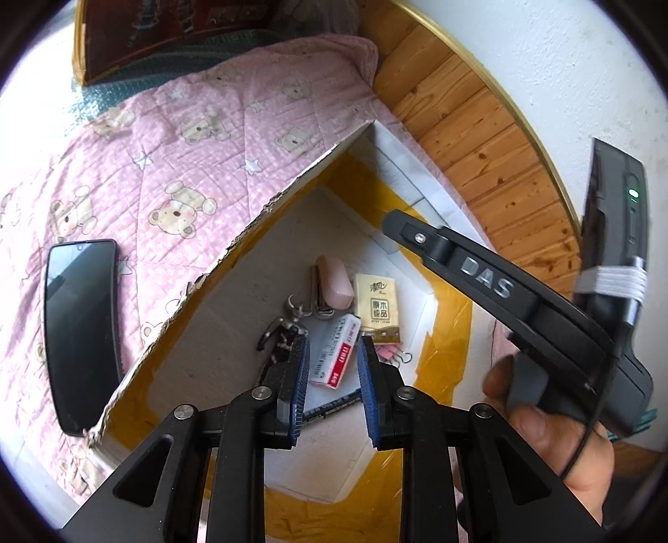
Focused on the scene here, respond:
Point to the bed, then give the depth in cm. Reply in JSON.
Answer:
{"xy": [167, 176], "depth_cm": 21.2}

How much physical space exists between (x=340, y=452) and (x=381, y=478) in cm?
5.2

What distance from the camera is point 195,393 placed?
0.580 feet

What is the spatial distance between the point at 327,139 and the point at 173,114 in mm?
221

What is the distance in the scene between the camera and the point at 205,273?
97 millimetres

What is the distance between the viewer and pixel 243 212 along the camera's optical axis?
0.247m

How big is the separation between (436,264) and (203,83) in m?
0.388

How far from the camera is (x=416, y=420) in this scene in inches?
2.56

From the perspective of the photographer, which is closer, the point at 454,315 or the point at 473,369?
the point at 473,369

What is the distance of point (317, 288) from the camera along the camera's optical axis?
254mm

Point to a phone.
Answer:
[82, 330]

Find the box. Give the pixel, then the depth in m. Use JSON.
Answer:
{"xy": [267, 209], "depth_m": 0.120}

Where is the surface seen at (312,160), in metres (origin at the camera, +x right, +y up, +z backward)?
(-0.024, 0.154, -0.315)

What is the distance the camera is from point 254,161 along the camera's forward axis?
0.887 ft

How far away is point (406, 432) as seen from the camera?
65 millimetres

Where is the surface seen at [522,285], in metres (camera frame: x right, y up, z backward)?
(0.062, -0.003, -0.067)

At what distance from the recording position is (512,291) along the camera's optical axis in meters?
0.068

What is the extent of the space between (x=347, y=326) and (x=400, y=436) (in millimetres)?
160

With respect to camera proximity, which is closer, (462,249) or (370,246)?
(462,249)

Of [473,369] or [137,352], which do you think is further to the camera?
[473,369]
